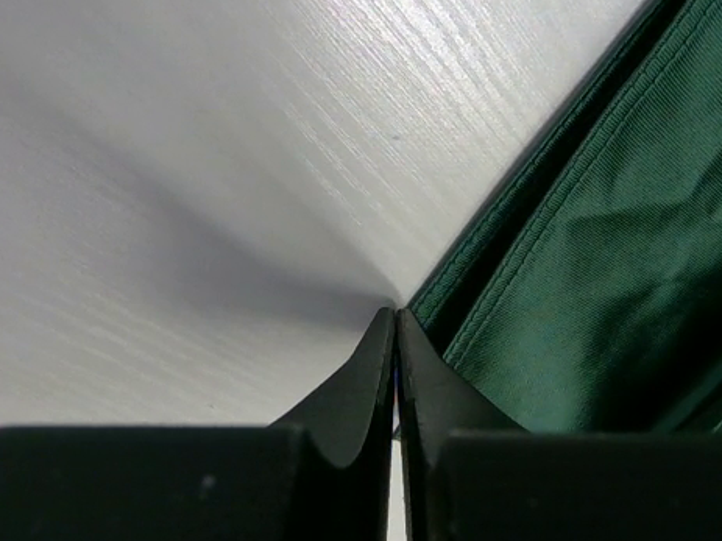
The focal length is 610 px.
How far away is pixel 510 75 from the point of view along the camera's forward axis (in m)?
0.124

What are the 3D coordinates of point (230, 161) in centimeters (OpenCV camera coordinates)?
(-2.6, -2.2, 12.3)

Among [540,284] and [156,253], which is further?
[540,284]

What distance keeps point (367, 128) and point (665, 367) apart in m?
0.121

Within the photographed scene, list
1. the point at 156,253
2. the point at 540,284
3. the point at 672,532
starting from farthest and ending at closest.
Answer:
the point at 540,284 → the point at 156,253 → the point at 672,532

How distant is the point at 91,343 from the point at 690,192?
0.146 meters

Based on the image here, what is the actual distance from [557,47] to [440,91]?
26 millimetres

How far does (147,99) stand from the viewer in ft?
0.372

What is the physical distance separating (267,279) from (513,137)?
2.49 inches

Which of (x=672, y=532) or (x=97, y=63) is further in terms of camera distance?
(x=97, y=63)

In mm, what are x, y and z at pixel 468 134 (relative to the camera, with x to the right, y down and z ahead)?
(23, -29, 129)

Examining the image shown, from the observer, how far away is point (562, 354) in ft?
0.551

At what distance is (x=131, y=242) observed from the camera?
0.422 feet

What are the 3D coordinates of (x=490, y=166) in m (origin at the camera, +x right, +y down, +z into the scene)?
(0.029, -0.023, 0.135)

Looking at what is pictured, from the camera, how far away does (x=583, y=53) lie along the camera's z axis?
124mm

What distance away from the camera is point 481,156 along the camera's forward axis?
13.3 cm

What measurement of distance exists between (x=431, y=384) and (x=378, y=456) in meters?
0.018

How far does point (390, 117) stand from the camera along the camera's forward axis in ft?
0.406

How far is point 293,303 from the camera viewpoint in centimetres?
14.5

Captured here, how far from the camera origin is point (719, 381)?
0.577 ft

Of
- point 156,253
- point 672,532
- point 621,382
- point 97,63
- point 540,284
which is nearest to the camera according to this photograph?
point 672,532

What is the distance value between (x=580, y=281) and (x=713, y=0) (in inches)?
2.79

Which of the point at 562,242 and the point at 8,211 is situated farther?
the point at 562,242
